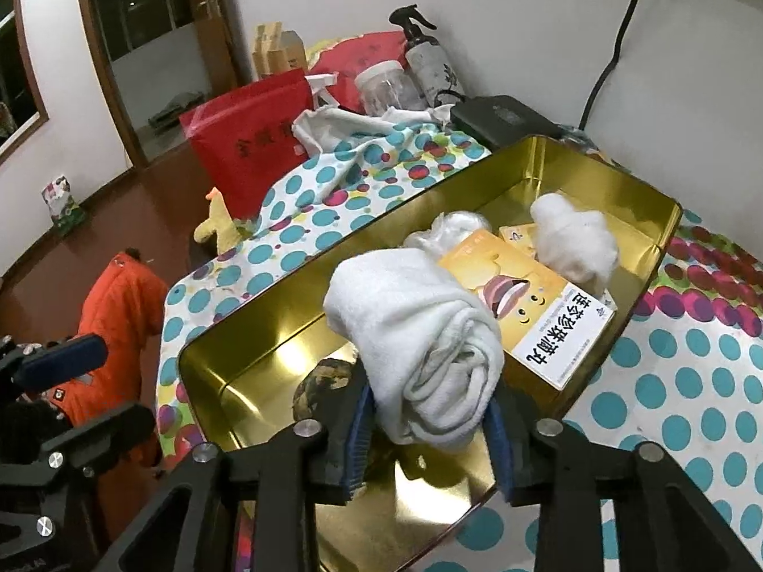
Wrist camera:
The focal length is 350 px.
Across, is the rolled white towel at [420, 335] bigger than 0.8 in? yes
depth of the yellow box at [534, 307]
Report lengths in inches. 6.0
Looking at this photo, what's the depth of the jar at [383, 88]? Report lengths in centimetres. 40.7
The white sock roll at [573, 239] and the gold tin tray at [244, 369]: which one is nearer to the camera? white sock roll
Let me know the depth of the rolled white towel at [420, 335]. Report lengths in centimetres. 9.3
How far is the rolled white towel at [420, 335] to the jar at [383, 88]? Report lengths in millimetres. 407
